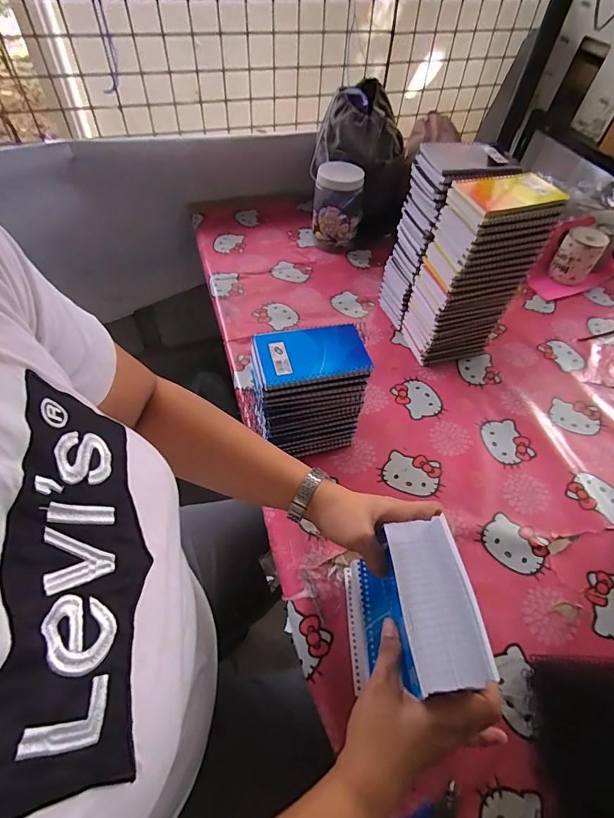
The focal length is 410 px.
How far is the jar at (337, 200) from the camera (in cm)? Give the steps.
Edges: (341, 161), (334, 251)
Actual size: about 19.6 cm
Apparent size = sqrt((341 - 334)^2 + (251 - 161)^2) = 90 px
Depth = focal length * actual size / apparent size = 410 * 19.6 / 90 = 89.3 cm
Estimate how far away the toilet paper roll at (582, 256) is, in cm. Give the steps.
Edges: (594, 227), (560, 284)
Actual size: about 14.3 cm
Apparent size = sqrt((594 - 560)^2 + (284 - 227)^2) = 66 px
Depth = focal length * actual size / apparent size = 410 * 14.3 / 66 = 88.8 cm
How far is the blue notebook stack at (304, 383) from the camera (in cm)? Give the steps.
Edges: (313, 327), (313, 455)
Actual size: about 17.5 cm
Apparent size = 455 - 327 = 128 px
Depth = focal length * actual size / apparent size = 410 * 17.5 / 128 = 56.1 cm
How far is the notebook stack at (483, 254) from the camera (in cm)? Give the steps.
Edges: (534, 173), (421, 365)
Actual size: about 37.1 cm
Apparent size = sqrt((534 - 421)^2 + (365 - 173)^2) = 223 px
Depth = focal length * actual size / apparent size = 410 * 37.1 / 223 = 68.2 cm
